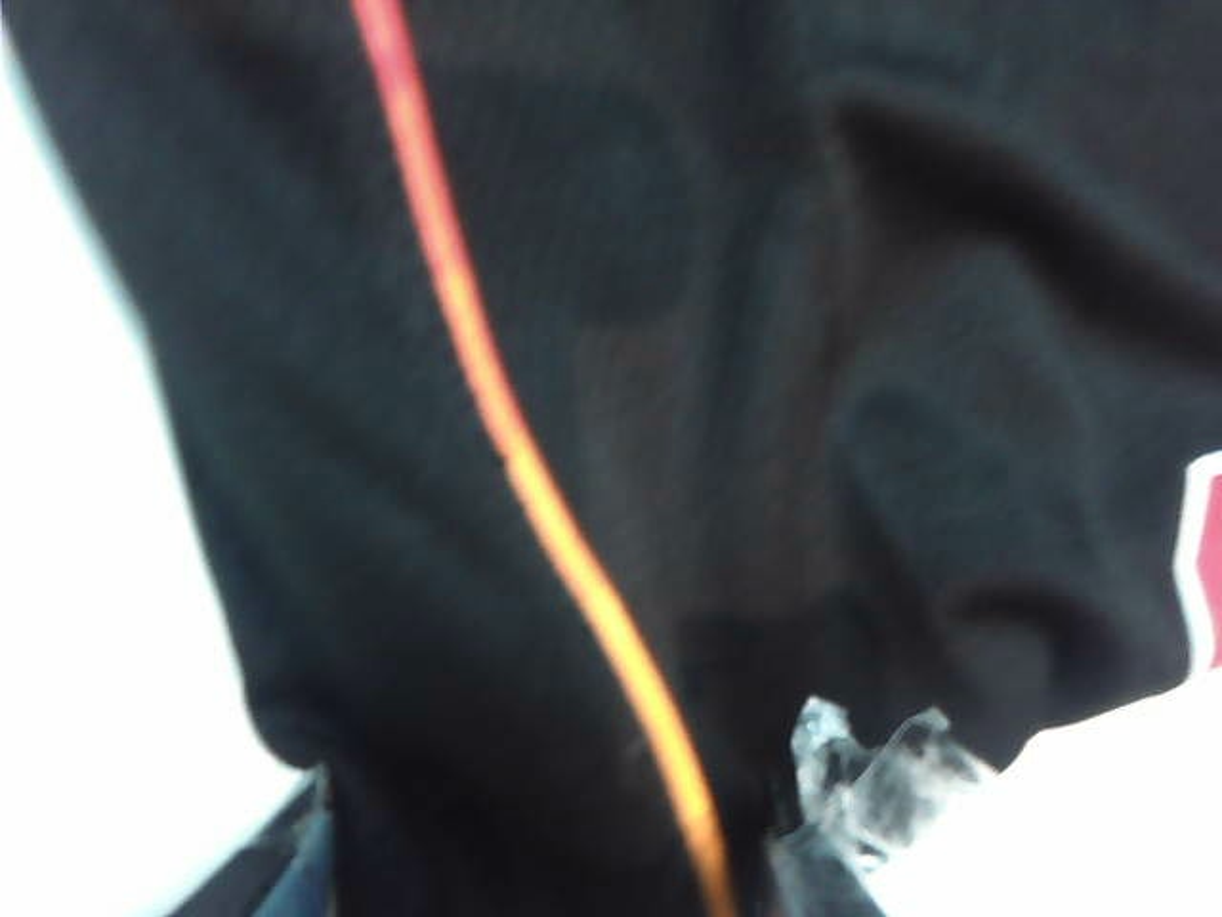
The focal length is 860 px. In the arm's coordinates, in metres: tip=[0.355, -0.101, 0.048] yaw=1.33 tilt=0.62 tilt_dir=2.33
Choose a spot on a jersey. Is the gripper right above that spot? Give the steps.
Jersey: at (346, 480)
Where the gripper would land: (515, 771)
Offset right in the image ~ -0.020 m
Offset up in the image ~ 0.035 m
Image right, in the arm's axes = (cos(yaw), sin(yaw)) = (cos(1.33), sin(1.33)) = (0.238, 0.971)
Image up, in the arm's axes = (-sin(yaw), cos(yaw)) = (-0.971, 0.238)
Move = offset right * image right + offset up * image up = -0.020 * (0.238, 0.971) + 0.035 * (-0.971, 0.238) = (-0.039, -0.011) m
Goal = tip + move = (0.355, -0.101) + (-0.039, -0.011) = (0.316, -0.112) m
Length of the move = sqrt((-0.039)**2 + (-0.011)**2) = 0.041 m
Lined up (within 0.02 m)? 0.041 >= 0.02, so no
